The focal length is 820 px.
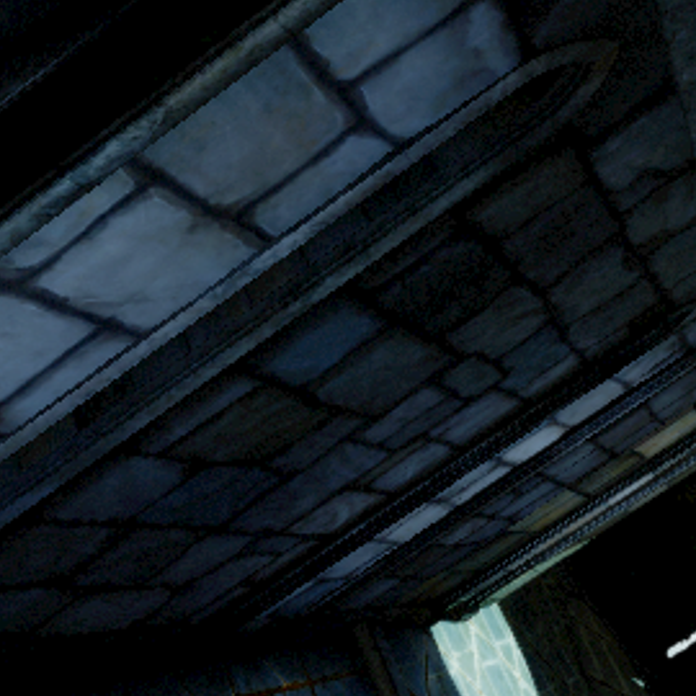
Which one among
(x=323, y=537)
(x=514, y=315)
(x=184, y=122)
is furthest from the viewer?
(x=323, y=537)

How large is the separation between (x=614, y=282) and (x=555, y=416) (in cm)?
151

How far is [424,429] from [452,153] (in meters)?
2.01

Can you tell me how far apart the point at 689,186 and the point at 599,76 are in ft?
3.79

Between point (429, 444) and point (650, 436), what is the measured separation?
130 inches

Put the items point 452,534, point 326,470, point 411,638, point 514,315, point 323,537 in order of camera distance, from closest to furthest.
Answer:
point 514,315
point 326,470
point 323,537
point 452,534
point 411,638

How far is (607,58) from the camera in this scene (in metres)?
2.22

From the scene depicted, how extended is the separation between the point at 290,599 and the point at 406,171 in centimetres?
388

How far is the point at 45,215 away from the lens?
1.90m

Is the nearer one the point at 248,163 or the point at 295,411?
the point at 248,163

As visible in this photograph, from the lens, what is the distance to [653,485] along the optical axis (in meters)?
8.82

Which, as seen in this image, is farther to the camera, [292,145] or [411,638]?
[411,638]

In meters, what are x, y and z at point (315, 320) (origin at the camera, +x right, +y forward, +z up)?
(-0.09, 2.84, 0.10)

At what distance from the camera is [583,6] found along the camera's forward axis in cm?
201

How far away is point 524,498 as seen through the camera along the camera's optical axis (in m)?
6.44

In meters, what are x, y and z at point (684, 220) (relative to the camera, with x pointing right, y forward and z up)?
(1.49, 3.46, 0.56)

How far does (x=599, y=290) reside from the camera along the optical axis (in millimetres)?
3690

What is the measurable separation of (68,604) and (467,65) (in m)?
3.08

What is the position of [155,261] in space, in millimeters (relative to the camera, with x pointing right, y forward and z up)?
(-489, 2227, 238)

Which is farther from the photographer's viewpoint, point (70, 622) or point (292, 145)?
point (70, 622)

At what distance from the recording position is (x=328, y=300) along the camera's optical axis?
9.05ft

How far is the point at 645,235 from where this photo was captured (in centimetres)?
342

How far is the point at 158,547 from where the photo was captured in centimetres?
394
